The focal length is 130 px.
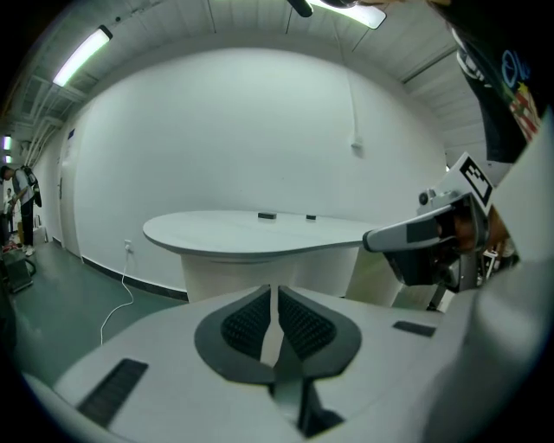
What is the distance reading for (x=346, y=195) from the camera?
864mm

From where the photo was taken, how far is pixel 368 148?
82.6 cm

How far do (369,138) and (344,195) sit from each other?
0.555 metres

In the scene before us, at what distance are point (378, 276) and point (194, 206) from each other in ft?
3.754

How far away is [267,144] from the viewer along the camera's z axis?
76.4cm

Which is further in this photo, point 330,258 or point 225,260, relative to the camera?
point 330,258

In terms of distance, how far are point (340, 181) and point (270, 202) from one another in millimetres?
517

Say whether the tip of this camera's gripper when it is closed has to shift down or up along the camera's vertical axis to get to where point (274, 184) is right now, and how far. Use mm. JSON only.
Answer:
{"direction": "up", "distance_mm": 290}

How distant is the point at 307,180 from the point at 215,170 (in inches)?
23.69

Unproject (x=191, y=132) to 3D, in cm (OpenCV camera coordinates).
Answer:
(-59.6, -61.6, 69.5)

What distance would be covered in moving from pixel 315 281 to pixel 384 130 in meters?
1.434

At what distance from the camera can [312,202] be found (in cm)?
84.7

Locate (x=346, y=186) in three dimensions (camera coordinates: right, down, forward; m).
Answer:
(0.491, -0.254, 0.853)

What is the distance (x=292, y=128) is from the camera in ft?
2.492

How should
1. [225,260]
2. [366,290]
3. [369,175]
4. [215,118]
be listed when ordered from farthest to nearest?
[369,175]
[215,118]
[366,290]
[225,260]

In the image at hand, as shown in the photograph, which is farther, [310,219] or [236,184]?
[236,184]

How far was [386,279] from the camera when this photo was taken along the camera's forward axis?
48.8 centimetres

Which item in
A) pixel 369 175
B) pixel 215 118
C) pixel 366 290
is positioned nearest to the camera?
pixel 366 290

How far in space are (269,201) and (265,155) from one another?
11.77 inches

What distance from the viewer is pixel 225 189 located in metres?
0.785

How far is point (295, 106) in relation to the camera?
2.411ft

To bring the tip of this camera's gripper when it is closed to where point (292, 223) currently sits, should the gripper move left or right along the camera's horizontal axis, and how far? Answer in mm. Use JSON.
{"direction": "right", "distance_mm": 42}

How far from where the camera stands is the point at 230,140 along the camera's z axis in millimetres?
738

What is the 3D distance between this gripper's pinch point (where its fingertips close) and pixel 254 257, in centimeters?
7.5

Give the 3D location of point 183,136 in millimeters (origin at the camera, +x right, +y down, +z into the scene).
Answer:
(-664, -600, 691)

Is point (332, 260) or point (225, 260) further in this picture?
point (332, 260)

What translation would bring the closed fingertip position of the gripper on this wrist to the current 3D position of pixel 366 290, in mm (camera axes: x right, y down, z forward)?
(458, 309, 451)
